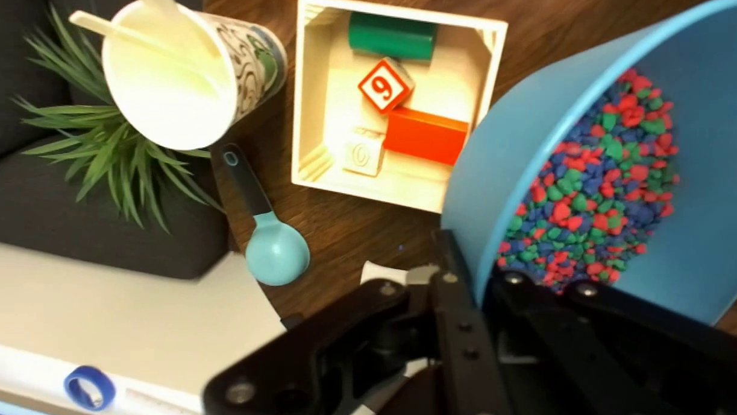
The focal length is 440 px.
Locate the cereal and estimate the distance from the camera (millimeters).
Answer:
(595, 180), 212 millimeters

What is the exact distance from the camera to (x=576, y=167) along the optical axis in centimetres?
21.1

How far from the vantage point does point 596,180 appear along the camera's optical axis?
0.21 m

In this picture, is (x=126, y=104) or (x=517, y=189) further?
(x=126, y=104)

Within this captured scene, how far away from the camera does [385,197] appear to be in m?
0.34

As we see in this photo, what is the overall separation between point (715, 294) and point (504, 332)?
5.92 inches

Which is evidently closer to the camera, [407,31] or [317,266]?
[407,31]

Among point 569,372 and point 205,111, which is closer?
point 569,372

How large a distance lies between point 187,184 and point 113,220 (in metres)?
0.22

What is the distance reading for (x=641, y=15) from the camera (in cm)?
29.9

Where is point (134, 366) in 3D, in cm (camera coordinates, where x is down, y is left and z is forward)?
(33.1, 48.6, 92.4)

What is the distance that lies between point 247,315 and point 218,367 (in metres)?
0.17

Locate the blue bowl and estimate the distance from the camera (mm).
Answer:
(715, 175), 200 mm

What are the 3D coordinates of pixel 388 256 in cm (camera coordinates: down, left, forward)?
(4.7, -1.9, 42.0)

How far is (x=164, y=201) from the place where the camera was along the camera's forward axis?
3.392 feet

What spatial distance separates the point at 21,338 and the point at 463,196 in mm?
1161

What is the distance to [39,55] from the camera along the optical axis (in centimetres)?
95.4

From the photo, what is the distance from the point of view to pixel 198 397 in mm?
872

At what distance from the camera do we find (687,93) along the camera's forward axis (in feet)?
0.62
